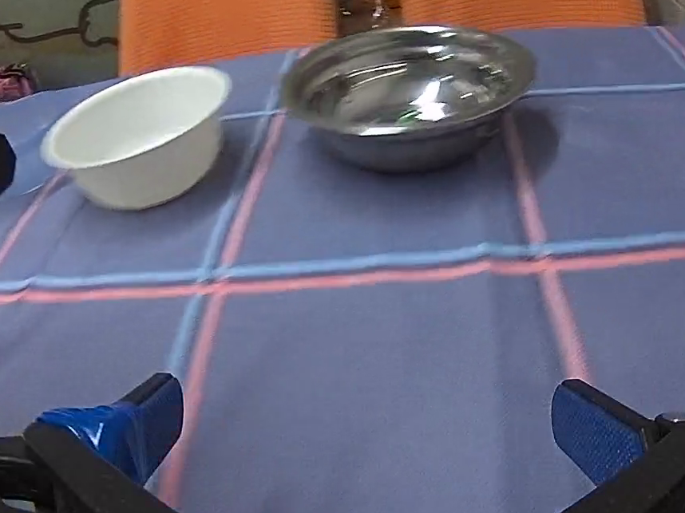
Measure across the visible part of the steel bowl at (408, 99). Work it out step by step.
Physical size ≈ 12.2 cm
Edge pixels: (281, 99), (516, 99)
Size in the image = 516 - 281 = 235 px
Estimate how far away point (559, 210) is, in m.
0.275
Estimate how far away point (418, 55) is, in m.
0.352
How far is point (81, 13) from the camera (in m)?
1.368
